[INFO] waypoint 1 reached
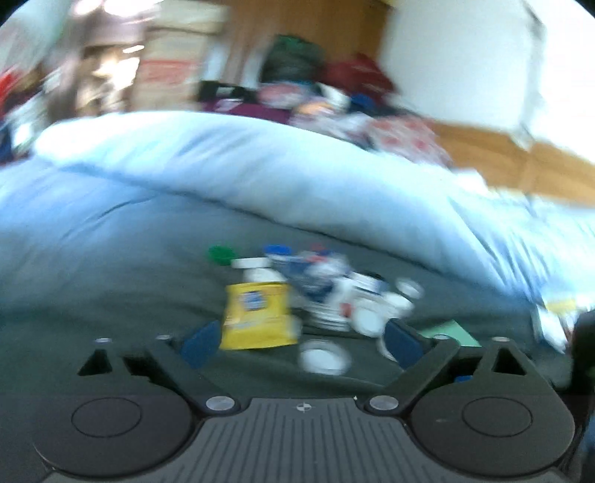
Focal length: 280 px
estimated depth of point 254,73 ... 67.9 inches
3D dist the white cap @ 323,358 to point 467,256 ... 18.1 inches
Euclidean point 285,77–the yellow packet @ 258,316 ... 66.6 inches
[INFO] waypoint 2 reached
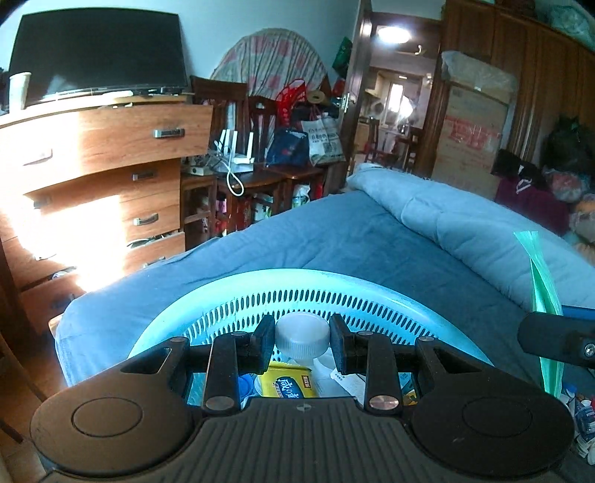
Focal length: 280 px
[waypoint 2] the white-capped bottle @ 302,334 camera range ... 5.1 inches
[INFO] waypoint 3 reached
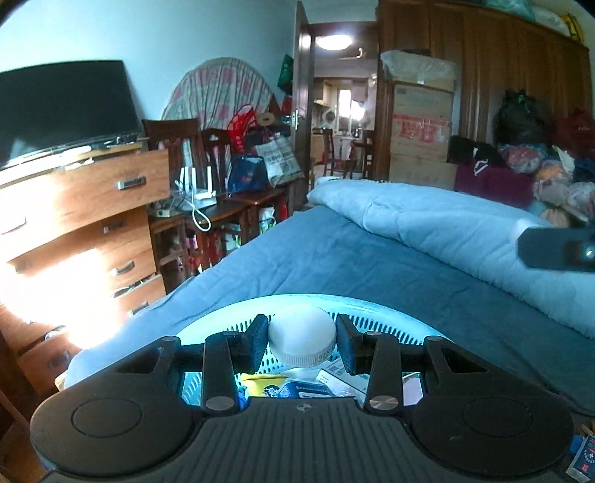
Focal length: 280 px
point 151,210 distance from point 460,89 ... 87.5 inches
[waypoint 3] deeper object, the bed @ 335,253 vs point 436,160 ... point 436,160
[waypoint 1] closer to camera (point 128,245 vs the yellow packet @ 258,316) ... the yellow packet @ 258,316
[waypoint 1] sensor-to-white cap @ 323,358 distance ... 9.5 inches
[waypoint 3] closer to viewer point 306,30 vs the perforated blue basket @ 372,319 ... the perforated blue basket @ 372,319
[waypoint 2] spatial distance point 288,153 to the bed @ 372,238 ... 46.6 inches
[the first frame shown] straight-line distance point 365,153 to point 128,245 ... 21.3 inches
